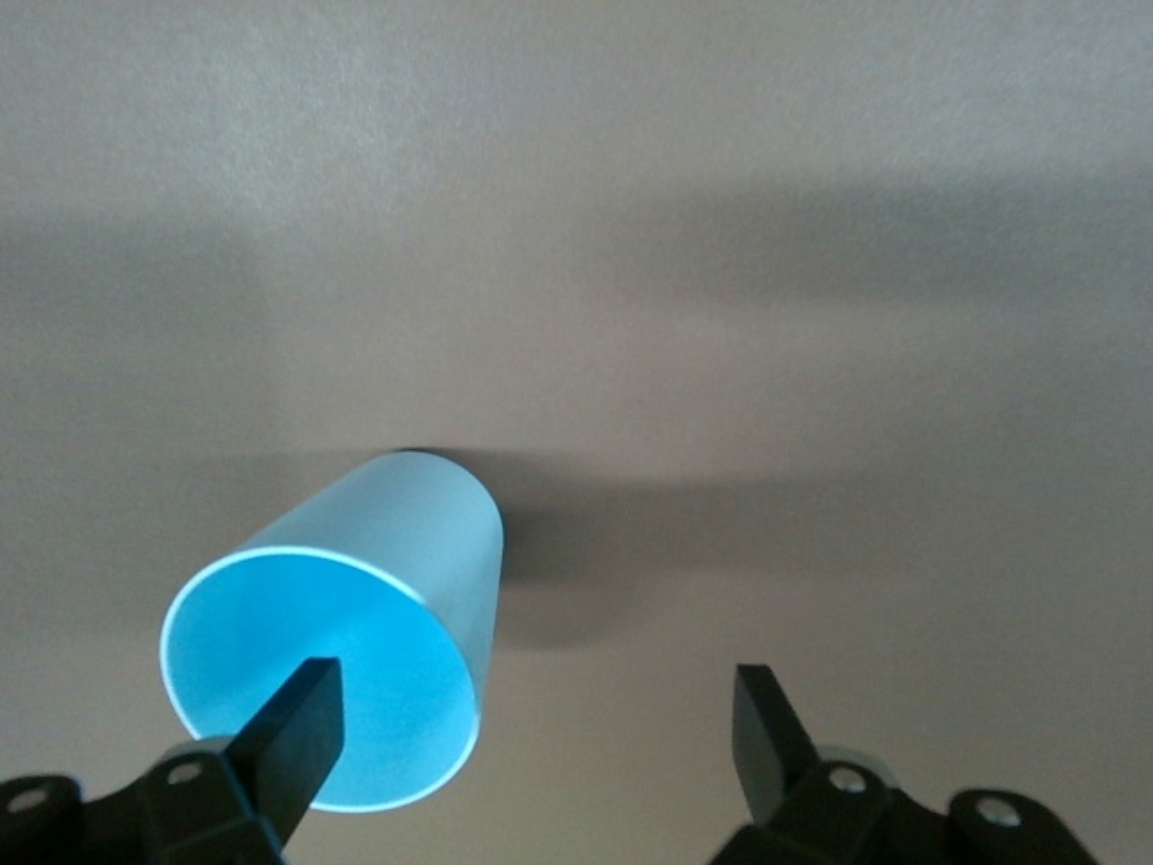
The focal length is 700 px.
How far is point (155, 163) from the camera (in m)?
0.202
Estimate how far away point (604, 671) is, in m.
0.260
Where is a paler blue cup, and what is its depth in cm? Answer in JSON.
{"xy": [402, 631], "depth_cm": 23.3}
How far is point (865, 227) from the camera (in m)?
0.200
